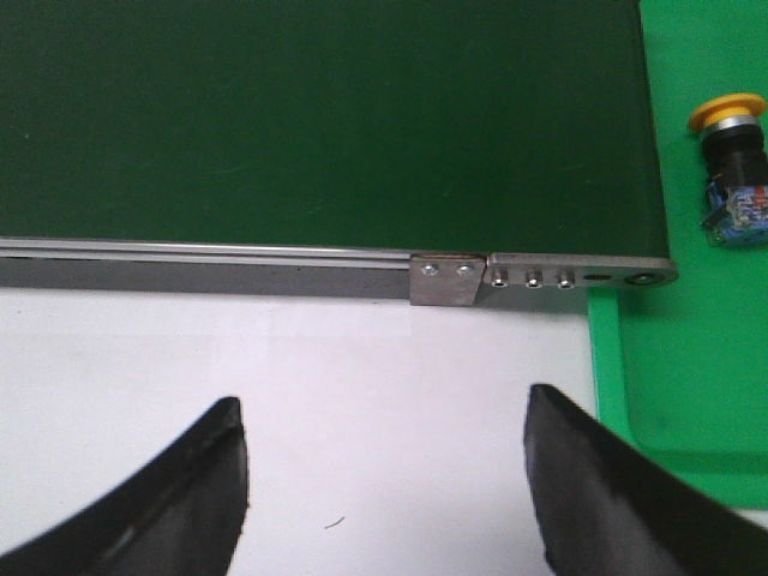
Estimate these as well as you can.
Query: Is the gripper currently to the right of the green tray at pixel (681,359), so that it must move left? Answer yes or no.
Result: no
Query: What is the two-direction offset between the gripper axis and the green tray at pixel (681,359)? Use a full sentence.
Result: The gripper should go 15.0 cm to the right and 7.7 cm down.
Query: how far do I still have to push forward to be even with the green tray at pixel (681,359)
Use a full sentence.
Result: The green tray at pixel (681,359) lies ahead of the gripper tips, along the gripper axis, by 17.4 cm.
